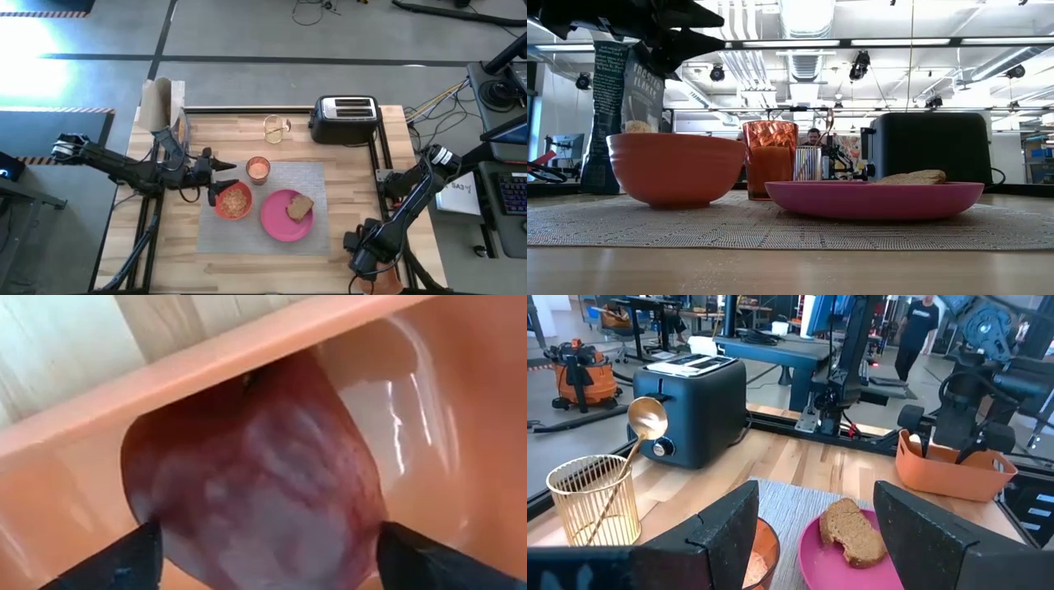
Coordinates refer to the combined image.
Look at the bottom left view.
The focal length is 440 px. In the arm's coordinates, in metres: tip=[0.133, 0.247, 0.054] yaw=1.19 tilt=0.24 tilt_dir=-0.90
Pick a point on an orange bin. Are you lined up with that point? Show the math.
Orange bin: at (458, 406)
Where the gripper would land: (281, 546)
Gap right in the picture ≈ 0.054 m
Gap up in the picture ≈ 0.016 m
Picture right, in the arm's axes = (cos(yaw), sin(yaw)) = (cos(1.19), sin(1.19)) = (0.372, 0.928)
Picture up, in the arm's axes = (-sin(yaw), cos(yaw)) = (-0.928, 0.372)
Move = gap right · picture right + gap up · picture up = 0.054 · (0.372, 0.928) + 0.016 · (-0.928, 0.372) = (0.005, 0.056) m
Target = tip + move = (0.133, 0.247) + (0.005, 0.056) = (0.138, 0.303) m
Distance to move = √(0.005² + 0.056²) = 0.056 m
Lined up (within 0.02 m)? 0.056 ≥ 0.02, so no
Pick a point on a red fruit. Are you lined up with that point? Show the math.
Red fruit: at (256, 494)
Where the gripper would land: (281, 546)
Gap right in the picture ≈ -0.006 m
Gap up in the picture ≈ 0.016 m
Picture right, in the arm's axes = (cos(yaw), sin(yaw)) = (cos(1.19), sin(1.19)) = (0.372, 0.928)
Picture up, in the arm's axes = (-sin(yaw), cos(yaw)) = (-0.928, 0.372)
Move = gap right · picture right + gap up · picture up = -0.006 · (0.372, 0.928) + 0.016 · (-0.928, 0.372) = (-0.017, 0.000) m
Target = tip + move = (0.133, 0.247) + (-0.017, 0.000) = (0.116, 0.247) m
Distance to move = √((-0.017)² + 0.000²) = 0.017 m
Lined up (within 0.02 m)? 0.017 < 0.02, so yes
